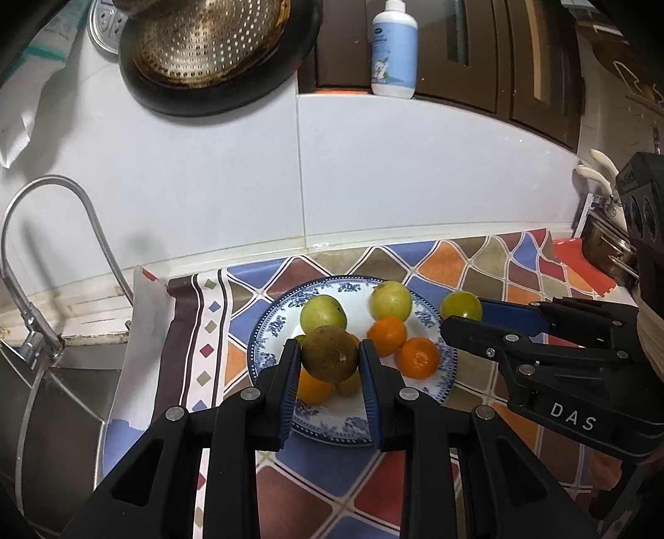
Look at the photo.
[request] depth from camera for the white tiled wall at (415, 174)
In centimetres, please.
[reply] approximately 31.5 centimetres
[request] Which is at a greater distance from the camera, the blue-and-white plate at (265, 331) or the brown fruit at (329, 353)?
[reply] the blue-and-white plate
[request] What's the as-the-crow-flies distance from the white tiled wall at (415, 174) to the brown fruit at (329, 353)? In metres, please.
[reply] approximately 0.297 metres
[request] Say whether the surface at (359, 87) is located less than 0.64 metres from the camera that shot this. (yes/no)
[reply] yes
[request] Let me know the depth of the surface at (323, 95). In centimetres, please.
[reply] approximately 23.2 centimetres
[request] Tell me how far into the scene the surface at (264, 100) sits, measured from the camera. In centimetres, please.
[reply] approximately 22.2 centimetres
